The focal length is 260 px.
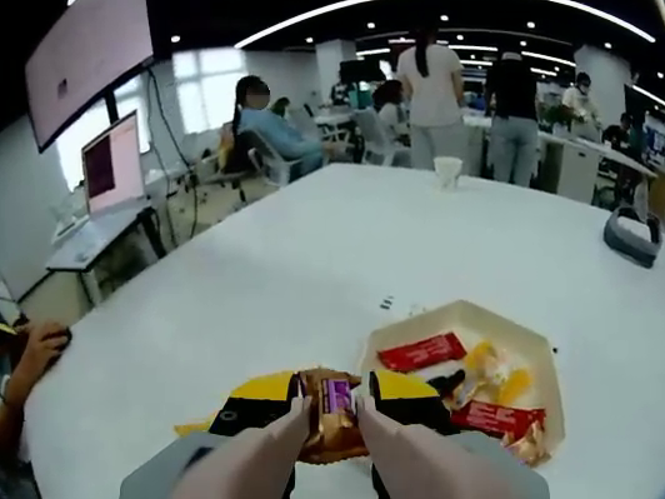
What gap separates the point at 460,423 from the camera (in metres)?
0.168

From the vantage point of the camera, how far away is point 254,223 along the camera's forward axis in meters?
0.596

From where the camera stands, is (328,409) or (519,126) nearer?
(328,409)

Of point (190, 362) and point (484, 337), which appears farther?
point (190, 362)

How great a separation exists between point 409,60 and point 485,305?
5.332 ft

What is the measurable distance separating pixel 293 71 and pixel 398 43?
4004 millimetres

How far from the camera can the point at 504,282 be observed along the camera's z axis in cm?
32.4

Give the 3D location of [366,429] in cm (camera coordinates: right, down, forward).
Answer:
(1.1, 6.0, 7.3)

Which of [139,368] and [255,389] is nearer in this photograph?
[255,389]

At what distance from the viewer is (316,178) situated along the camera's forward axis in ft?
2.741

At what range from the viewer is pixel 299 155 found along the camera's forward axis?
5.365 feet

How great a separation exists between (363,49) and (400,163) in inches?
204.83

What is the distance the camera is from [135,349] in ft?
0.955

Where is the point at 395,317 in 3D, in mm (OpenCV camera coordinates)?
(76, 82, 308)

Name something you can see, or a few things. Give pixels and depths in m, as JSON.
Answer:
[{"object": "white table", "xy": [305, 278], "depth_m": 0.396}, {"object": "purple label", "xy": [330, 413], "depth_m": 0.095}]

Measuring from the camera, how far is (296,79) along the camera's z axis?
5.160m

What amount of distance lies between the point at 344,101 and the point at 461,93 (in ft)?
9.452

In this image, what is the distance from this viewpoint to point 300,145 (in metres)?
1.612
